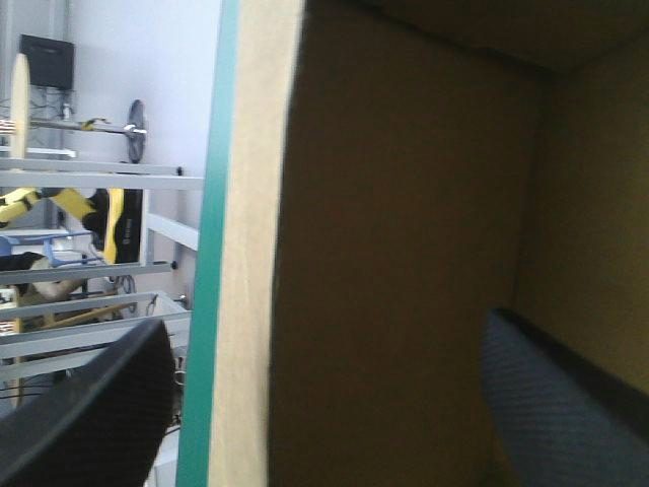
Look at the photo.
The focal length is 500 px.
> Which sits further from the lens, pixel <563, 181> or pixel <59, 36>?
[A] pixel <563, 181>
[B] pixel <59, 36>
[B]
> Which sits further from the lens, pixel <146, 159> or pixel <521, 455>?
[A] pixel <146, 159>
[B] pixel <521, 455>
[A]
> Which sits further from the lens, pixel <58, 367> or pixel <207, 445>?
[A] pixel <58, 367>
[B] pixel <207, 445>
[A]
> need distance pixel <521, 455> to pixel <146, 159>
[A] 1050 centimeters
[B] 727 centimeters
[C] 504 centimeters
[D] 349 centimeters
[D]
